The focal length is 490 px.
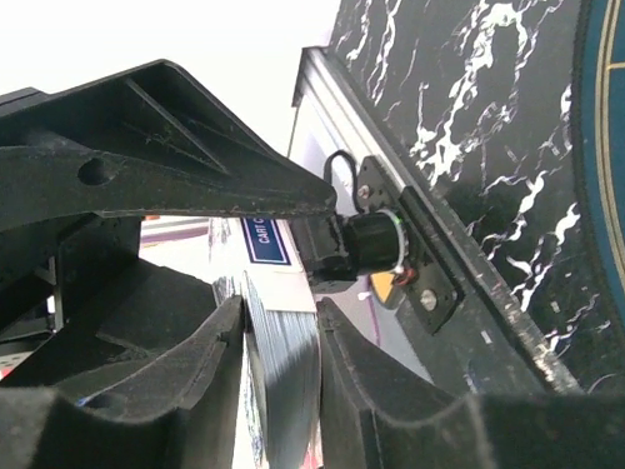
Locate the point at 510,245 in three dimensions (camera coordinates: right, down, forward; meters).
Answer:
(0.148, 0.008, 0.376)

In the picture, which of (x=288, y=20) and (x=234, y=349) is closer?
(x=234, y=349)

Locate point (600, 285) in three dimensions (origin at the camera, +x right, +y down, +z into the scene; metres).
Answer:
(0.176, 0.031, 0.307)

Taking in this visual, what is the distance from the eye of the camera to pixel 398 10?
46.9 centimetres

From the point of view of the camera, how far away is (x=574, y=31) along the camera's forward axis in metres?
0.30

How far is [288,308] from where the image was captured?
0.435 feet

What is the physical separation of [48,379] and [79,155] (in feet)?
0.31

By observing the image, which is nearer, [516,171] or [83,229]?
[83,229]

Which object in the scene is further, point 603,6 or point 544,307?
point 544,307

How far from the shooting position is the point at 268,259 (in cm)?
14.5

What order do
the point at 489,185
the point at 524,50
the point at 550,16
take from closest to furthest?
the point at 550,16
the point at 524,50
the point at 489,185

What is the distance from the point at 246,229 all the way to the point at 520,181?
10.49 inches

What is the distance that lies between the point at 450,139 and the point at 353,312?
0.964 feet

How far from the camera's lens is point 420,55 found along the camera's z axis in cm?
44.8

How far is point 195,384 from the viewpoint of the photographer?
8.0cm

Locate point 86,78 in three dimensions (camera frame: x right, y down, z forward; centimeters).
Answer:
(-27.7, -19.2, 58.5)

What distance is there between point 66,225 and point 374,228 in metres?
0.34

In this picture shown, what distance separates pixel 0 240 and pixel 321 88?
559 millimetres

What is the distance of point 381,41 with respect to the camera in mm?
503

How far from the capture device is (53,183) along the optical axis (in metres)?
0.12

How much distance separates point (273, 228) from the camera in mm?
160

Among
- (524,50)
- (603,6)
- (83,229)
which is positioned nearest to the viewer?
(83,229)

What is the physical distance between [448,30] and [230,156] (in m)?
0.32
